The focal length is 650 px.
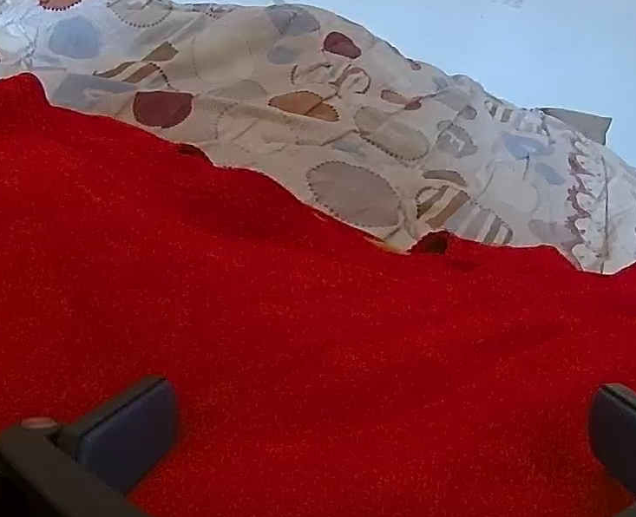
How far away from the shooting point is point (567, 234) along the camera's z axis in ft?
1.627

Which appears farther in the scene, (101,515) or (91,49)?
(91,49)

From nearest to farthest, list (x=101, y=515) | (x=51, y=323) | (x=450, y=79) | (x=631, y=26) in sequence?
(x=101, y=515) < (x=51, y=323) < (x=450, y=79) < (x=631, y=26)

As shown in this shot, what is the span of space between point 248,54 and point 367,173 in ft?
0.770

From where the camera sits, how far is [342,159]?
471 mm

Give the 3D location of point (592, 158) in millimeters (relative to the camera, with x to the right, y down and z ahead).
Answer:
(296, -108, 649)

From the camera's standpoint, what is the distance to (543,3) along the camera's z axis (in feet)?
4.319

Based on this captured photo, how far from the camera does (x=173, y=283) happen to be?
0.714 feet

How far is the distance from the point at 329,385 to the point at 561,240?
354mm

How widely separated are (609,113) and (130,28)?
1161mm

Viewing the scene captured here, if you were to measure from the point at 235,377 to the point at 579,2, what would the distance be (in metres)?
1.415

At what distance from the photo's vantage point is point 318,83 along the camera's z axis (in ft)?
1.934

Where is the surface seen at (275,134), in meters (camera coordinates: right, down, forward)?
(-0.032, -0.091, 0.466)

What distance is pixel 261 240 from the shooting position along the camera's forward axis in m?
0.282

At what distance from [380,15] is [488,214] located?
105.5 centimetres

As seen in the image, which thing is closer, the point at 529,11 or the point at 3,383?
the point at 3,383

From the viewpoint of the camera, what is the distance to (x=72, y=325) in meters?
0.182

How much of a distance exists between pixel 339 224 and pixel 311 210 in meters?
0.016

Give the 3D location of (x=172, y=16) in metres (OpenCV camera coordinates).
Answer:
(-0.150, -0.240, 0.603)

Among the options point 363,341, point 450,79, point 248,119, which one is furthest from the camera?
point 450,79

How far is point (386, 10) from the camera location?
1393 millimetres

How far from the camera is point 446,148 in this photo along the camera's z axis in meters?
0.574

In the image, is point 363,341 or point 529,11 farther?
point 529,11
